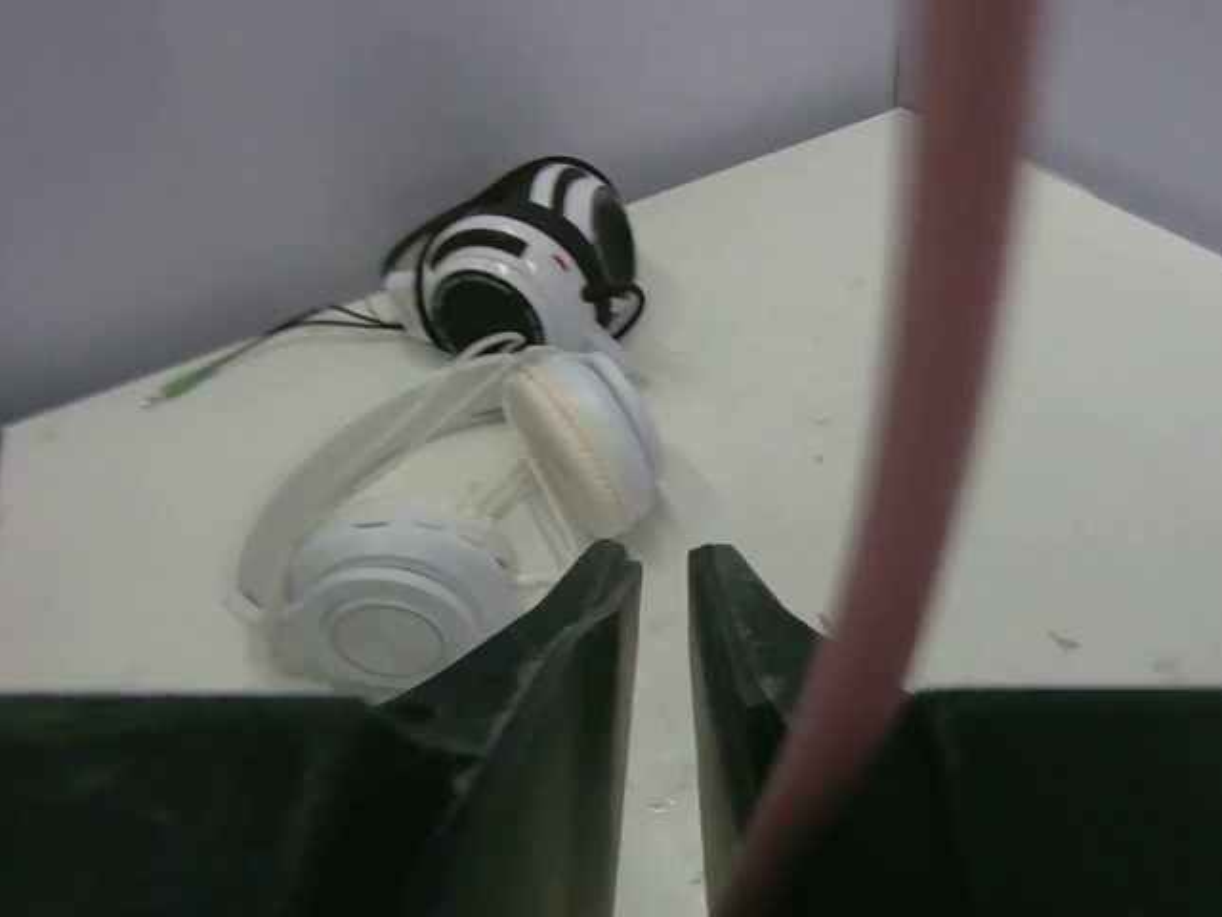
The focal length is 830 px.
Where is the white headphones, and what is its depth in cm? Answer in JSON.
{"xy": [379, 581], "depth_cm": 29.6}
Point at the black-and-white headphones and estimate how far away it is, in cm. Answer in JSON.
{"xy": [526, 253], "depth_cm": 41.8}
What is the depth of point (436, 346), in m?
0.479
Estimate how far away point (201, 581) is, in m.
0.402
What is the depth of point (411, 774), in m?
0.041
